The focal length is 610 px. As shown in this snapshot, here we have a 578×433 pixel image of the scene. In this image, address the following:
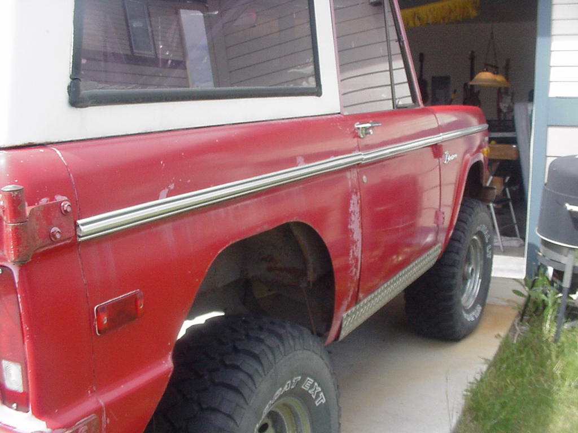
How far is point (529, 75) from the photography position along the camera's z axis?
9.45 metres

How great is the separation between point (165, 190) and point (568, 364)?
286 cm

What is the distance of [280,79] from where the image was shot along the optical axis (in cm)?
211

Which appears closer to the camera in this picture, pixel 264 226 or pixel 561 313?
pixel 264 226

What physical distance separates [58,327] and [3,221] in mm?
244

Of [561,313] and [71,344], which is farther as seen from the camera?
[561,313]

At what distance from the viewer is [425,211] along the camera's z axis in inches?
116

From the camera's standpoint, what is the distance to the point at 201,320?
134 inches

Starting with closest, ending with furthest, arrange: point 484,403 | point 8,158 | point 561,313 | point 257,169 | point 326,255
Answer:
point 8,158 < point 257,169 < point 326,255 < point 484,403 < point 561,313

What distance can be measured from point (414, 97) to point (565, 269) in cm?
136

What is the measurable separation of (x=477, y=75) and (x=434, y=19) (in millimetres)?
1447

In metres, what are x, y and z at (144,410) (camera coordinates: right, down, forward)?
(-0.34, 0.46, 1.47)

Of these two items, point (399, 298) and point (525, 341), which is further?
point (399, 298)

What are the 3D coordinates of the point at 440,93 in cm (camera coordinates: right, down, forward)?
(239, -193, 966)

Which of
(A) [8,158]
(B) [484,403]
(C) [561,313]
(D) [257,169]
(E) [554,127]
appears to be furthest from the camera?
(E) [554,127]

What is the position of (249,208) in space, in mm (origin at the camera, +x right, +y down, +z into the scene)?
(-112, -23, 1752)

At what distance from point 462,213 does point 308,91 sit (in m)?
1.83

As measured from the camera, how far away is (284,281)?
2271mm

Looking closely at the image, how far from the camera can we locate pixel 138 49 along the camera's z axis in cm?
172

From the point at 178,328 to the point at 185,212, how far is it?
295mm

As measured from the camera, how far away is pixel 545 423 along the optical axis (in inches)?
115

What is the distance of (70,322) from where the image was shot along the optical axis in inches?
49.5

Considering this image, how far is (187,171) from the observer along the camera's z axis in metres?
1.54
